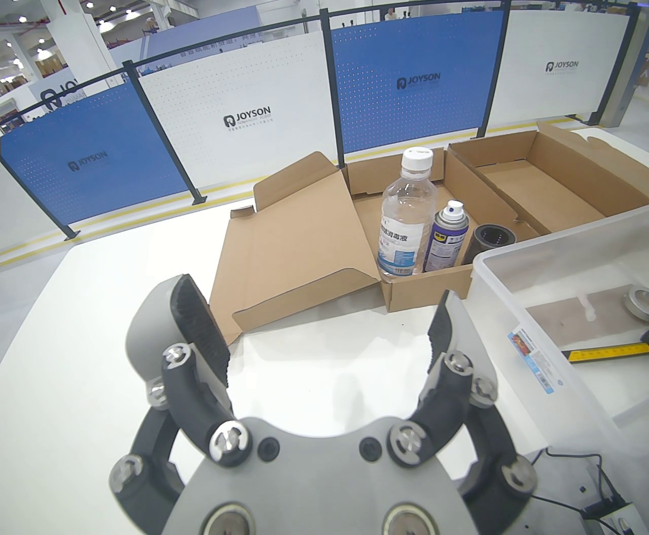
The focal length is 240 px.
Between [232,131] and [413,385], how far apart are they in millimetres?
2459

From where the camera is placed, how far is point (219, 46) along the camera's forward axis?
1.711 m

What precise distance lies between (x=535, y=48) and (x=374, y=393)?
3182mm

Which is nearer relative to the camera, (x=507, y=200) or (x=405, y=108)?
(x=507, y=200)

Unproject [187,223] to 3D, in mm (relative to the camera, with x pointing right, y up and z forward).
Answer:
(-314, 130, 570)

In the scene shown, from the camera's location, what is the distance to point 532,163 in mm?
518

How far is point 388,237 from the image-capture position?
0.306 meters

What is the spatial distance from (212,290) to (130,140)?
246.1 centimetres

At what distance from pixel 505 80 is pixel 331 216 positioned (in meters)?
2.850

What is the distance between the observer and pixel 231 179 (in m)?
2.395

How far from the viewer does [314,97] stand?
1992 millimetres

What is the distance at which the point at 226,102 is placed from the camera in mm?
1927

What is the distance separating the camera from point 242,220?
0.528m

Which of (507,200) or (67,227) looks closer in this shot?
(507,200)

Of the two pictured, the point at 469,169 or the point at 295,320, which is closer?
the point at 295,320

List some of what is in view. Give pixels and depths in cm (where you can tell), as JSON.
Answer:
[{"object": "spray can", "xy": [446, 236], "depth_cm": 30.5}, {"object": "water bottle", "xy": [403, 223]}, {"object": "black cylinder", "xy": [492, 244]}]

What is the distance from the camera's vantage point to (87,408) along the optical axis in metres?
0.308

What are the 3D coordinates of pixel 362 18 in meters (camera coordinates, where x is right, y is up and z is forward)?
(0.326, 2.008, 1.743)
